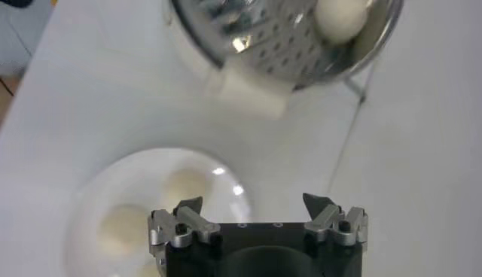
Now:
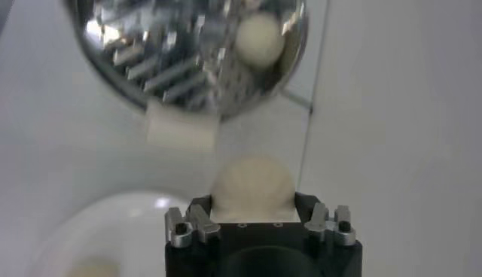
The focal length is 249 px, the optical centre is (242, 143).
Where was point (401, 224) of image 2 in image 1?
[408, 252]
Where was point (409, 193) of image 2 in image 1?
[424, 224]
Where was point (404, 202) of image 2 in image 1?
[417, 232]
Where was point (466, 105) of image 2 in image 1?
out of view
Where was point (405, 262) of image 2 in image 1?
out of view
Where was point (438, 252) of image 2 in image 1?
out of view
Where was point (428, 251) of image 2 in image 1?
out of view
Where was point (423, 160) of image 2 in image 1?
[447, 195]
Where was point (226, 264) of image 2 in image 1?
on the gripper
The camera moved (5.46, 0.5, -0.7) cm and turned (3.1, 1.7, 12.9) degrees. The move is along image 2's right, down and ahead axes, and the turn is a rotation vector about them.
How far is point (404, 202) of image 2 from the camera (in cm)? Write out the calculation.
Same point in image 1: (417, 232)
Lens distortion: small
Without the rotation = (417, 232) rotated by (-3.1, -1.7, -12.9) degrees = (426, 205)
Shift in x = 426 − 404 = 22 px
Pixels from centre = 426 − 242 = 184 px
Depth = (focal length × move right − pixels from centre × move ahead) / shift = (249 × 5.46 − 184 × (-0.7)) / 22 = (1359.54 − (-128.8)) / 22 = 1488.34 / 22 = 67.7 cm
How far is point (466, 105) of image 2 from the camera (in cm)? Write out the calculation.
Same point in image 1: out of view, so can't triangulate
Depth ≈ 77.7 cm
